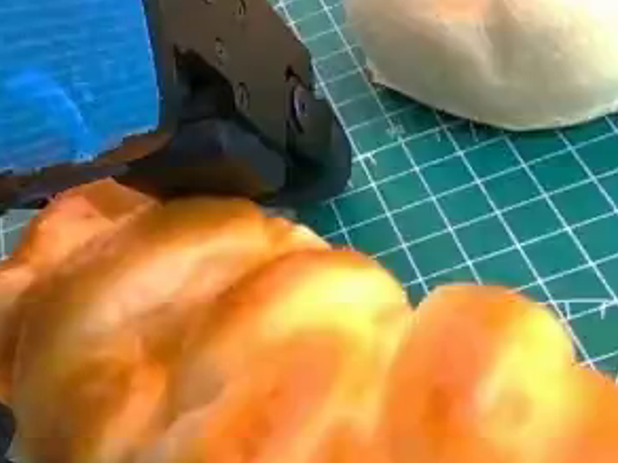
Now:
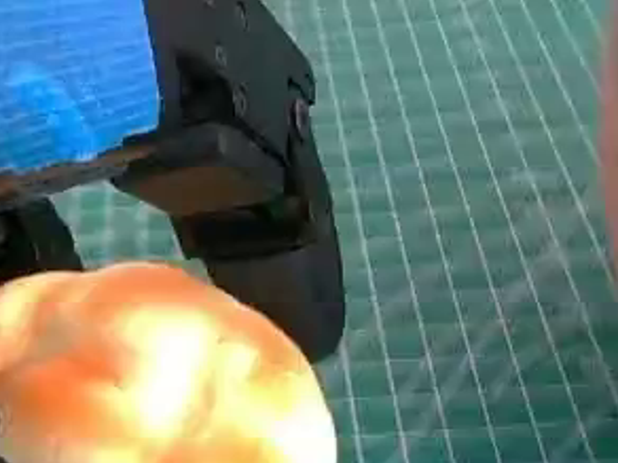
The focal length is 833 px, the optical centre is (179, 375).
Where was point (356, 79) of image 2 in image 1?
out of view
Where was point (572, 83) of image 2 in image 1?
out of view
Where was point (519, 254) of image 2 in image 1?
out of view
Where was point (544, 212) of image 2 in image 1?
out of view
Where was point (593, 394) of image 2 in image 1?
out of view
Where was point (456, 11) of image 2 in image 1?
out of view
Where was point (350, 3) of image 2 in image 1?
out of view
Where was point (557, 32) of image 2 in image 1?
out of view
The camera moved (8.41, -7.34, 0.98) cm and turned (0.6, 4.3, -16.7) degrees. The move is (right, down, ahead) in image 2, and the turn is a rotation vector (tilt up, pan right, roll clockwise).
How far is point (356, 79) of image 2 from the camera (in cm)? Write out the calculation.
Same point in image 1: out of view, so can't triangulate
Estimated depth ≈ 26.6 cm
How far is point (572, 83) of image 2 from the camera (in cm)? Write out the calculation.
Same point in image 1: out of view, so can't triangulate
Estimated depth ≈ 25.9 cm
